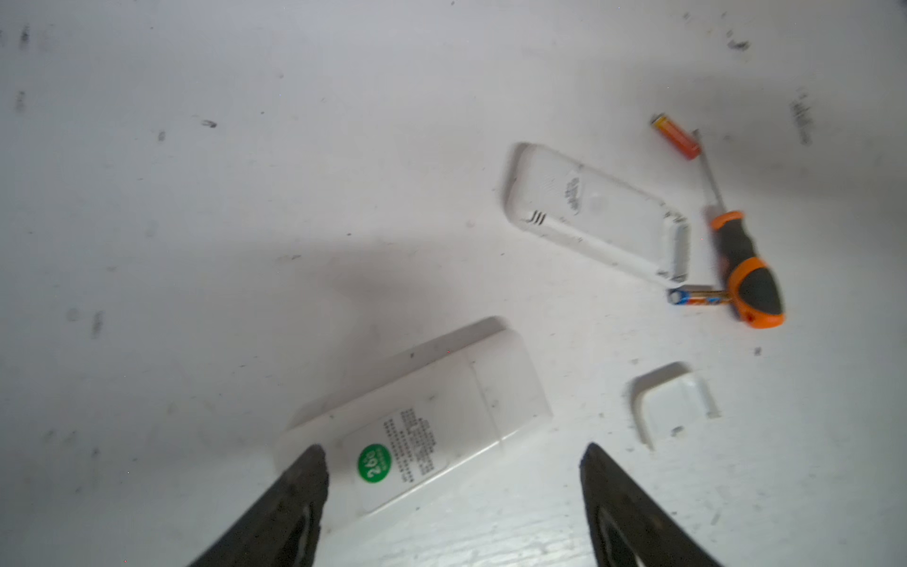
Is the screwdriver seen at x=745, y=275 more or less of a hazard to an arm working on the right side of the view than to one on the left?
1: more 2: less

1

Does the sticker remote seen at x=426, y=421 sit sideways between the screwdriver seen at x=745, y=275 and the image's left edge?
1: no 2: yes

2

Picture a shutter sliding up over the image from the bottom. Which gets covered first: the sticker remote seen at x=426, y=421 or the screwdriver seen at x=745, y=275?
1: the screwdriver 2: the sticker remote

2

